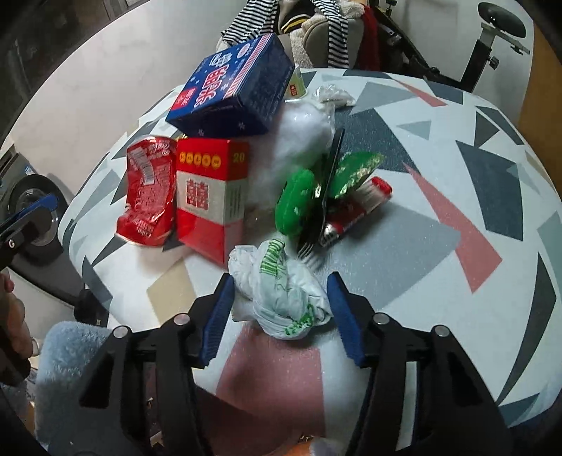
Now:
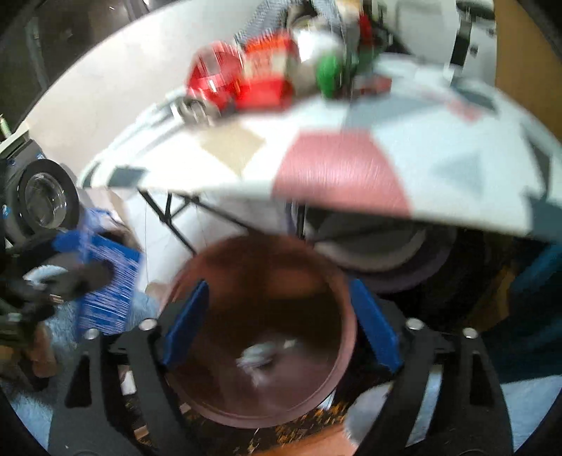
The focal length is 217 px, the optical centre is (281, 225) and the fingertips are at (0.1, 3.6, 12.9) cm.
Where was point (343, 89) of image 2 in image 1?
[315, 228]
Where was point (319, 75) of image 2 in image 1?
[279, 220]
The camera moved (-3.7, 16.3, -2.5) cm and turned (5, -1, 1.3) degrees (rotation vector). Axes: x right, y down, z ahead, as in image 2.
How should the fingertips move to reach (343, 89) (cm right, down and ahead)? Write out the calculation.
In image 1: (315, 228)
Lens distortion: too large to triangulate
Depth ≈ 18.1 cm
Right of the camera ≈ 6.3 cm
Down from the camera ≈ -13.7 cm
From the fingertips = (right, down, depth) - fingertips = (6.3, -13.7, 18.1) - (0.1, 3.6, 12.9) = (6.2, -17.3, 5.2) cm
Between the fingers? no
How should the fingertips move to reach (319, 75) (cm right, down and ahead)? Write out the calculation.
In image 1: (279, 220)
Lens distortion: too large to triangulate
Depth ≈ 17.6 cm
Right of the camera ≈ 3.9 cm
Down from the camera ≈ -14.9 cm
From the fingertips = (right, down, depth) - fingertips = (3.9, -14.9, 17.6) - (0.1, 3.6, 12.9) = (3.8, -18.5, 4.7) cm
Between the fingers? no
